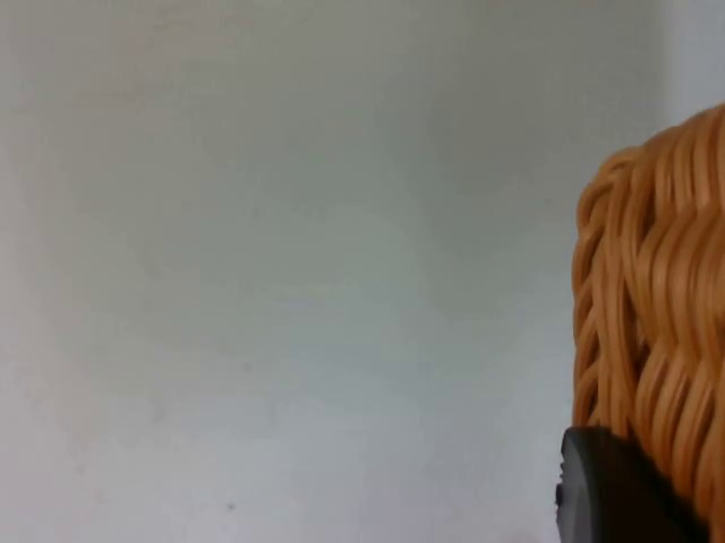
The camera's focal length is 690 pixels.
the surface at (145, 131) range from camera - 27.8 centimetres
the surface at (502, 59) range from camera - 35.1 centimetres
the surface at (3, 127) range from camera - 25.6 centimetres
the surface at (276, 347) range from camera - 30.6 centimetres
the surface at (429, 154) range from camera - 33.6 centimetres
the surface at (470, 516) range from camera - 36.1 centimetres
